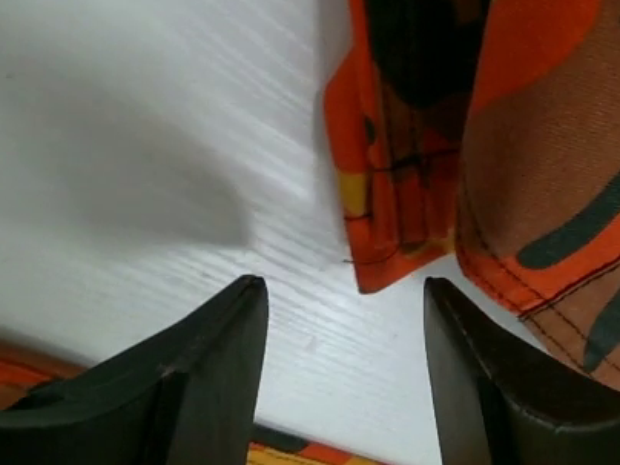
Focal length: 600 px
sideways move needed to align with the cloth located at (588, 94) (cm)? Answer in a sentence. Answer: To line the gripper up with the cloth located at (588, 94), it needs to move 4.6 cm to the right.
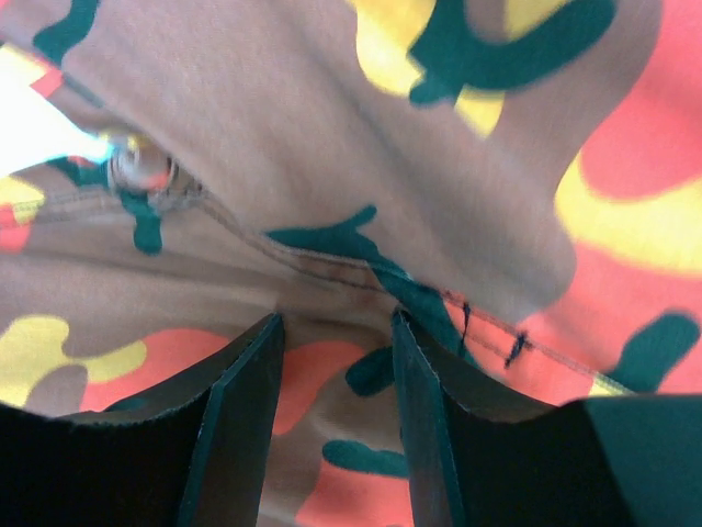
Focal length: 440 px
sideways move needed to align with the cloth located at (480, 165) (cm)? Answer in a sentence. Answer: To line the gripper up with the cloth located at (480, 165), it needs to move 4.0 cm to the right.
